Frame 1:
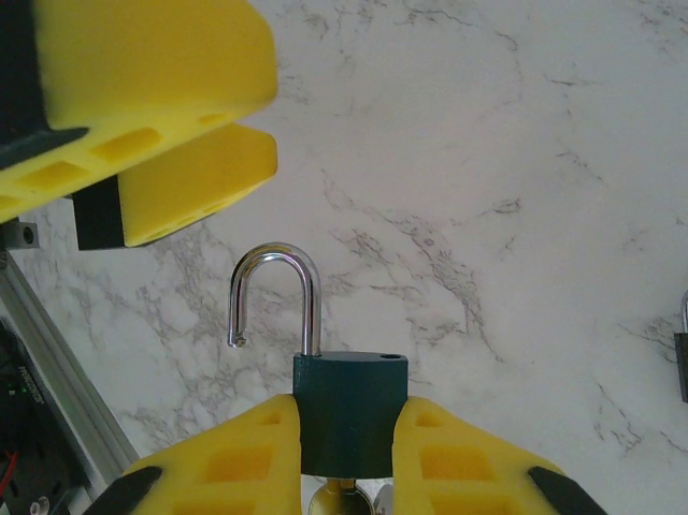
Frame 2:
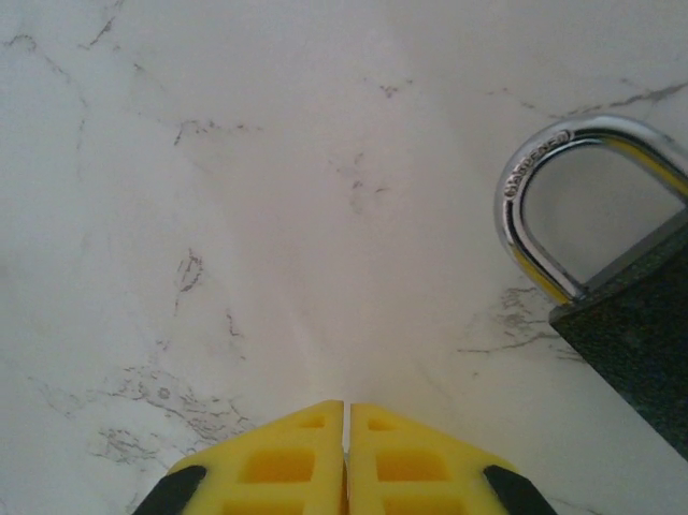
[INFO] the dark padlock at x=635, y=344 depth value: 6 cm
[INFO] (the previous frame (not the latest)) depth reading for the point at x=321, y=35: 29 cm
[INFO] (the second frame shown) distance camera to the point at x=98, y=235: 13 cm
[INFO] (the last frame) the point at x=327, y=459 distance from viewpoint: 7 cm
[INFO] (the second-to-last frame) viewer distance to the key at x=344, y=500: 9 cm
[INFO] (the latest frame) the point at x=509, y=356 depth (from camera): 8 cm
